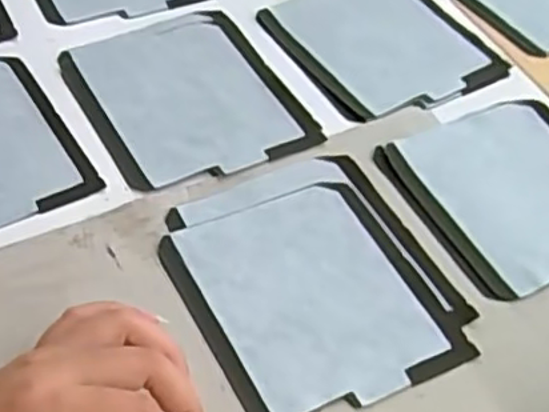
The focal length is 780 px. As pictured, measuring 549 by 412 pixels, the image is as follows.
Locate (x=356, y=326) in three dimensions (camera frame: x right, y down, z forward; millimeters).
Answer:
(43, 65, 422)

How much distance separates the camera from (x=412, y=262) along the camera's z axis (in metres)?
0.456

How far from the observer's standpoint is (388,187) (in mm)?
491

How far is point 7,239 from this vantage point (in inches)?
16.69

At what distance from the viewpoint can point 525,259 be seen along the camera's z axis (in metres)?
0.462

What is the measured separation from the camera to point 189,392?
1.097ft

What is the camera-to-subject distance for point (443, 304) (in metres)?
0.442

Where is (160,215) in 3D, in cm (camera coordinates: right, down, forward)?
(-6.6, 0.6, 44.7)

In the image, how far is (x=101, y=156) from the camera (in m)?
0.468

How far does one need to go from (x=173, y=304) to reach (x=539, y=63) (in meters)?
0.324

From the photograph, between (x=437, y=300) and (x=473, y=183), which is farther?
(x=473, y=183)

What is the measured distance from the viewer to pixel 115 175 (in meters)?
0.463

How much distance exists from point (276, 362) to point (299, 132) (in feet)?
0.540

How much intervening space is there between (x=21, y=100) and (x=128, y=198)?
10.6cm

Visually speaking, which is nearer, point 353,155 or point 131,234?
point 131,234

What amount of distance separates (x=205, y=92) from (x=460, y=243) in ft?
0.619

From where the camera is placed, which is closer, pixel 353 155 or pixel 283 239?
pixel 283 239

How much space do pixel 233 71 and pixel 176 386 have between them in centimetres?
26.4

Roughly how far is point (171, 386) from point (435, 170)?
0.242 m

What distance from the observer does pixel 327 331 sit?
416mm

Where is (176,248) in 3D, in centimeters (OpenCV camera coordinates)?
(-5.6, 2.4, 43.7)
